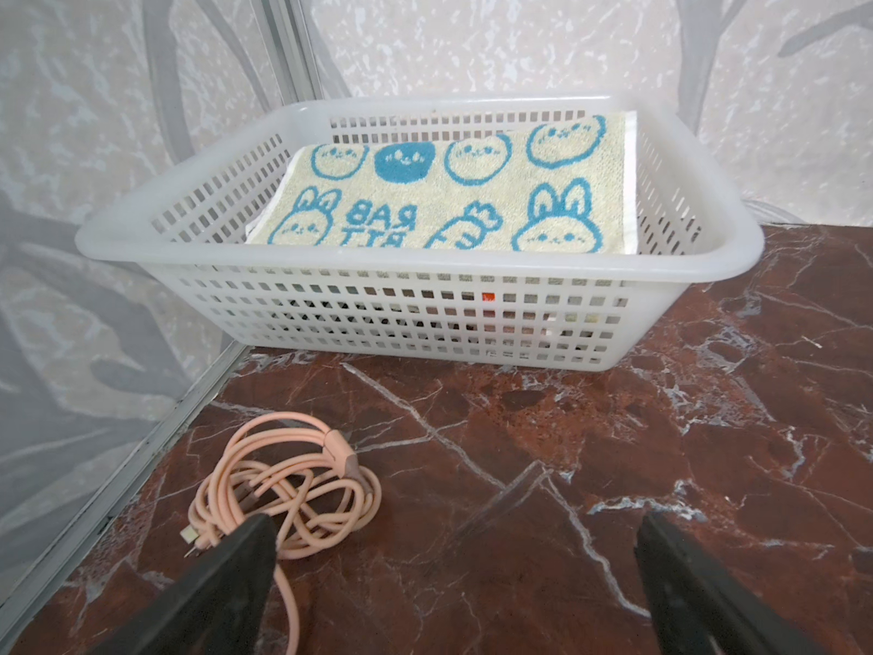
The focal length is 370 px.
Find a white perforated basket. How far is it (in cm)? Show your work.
Pixel: (466, 305)
Edge pixels: (76, 242), (759, 228)
Apparent size = sqrt((759 - 76)**2 + (242 - 228)**2) = 683 px
Physical size ~ 33.0 cm
Distance from the camera = focal length * physical size / apparent size = 370 * 33.0 / 683 = 17.9 cm
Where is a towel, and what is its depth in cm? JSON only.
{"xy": [536, 189], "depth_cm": 23.2}
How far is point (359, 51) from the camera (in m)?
0.380
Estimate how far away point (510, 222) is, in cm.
23.0
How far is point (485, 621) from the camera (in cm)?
15.7
